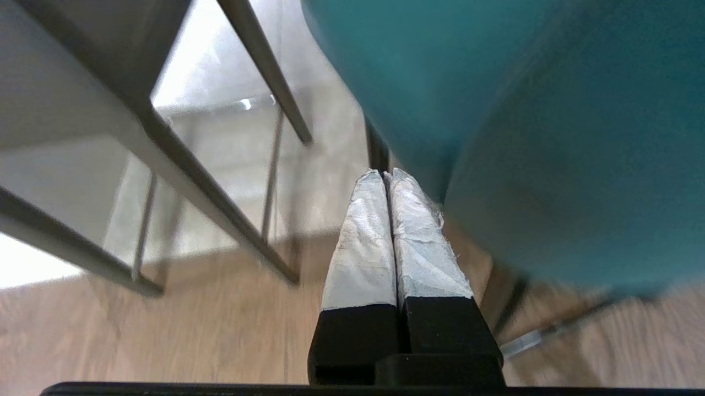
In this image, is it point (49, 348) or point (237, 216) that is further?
point (49, 348)

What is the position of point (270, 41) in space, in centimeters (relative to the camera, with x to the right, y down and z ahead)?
(-32.1, -61.9, 135.1)

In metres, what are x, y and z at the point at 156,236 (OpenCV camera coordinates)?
(-0.553, 0.087, 0.994)

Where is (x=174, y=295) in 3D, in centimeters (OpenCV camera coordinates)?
(-45.2, 22.4, 89.6)

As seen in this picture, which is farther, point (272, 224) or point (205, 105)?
point (205, 105)

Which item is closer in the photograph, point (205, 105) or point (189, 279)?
point (189, 279)

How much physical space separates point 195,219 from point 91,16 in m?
0.722

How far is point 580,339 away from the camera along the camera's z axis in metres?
0.696

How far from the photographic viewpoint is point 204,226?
0.982 metres

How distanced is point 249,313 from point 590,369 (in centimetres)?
70.5

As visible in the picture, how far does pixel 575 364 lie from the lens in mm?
677

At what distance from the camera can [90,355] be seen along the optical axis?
0.856 metres

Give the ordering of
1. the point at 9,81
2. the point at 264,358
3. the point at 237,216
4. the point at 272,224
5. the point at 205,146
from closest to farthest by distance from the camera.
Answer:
the point at 9,81 < the point at 237,216 < the point at 264,358 < the point at 272,224 < the point at 205,146

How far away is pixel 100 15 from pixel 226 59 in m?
1.108

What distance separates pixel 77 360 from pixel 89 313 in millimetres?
113

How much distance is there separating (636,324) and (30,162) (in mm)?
1362

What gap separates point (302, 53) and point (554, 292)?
109.2 centimetres

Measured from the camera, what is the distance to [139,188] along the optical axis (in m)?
1.099

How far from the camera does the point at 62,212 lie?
90.8cm

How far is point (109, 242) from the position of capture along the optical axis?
101.5 cm

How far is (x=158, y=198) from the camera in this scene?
106.1 cm

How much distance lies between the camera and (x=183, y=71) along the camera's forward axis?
1.375 m

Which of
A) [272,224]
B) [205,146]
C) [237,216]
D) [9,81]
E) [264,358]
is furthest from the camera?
[205,146]
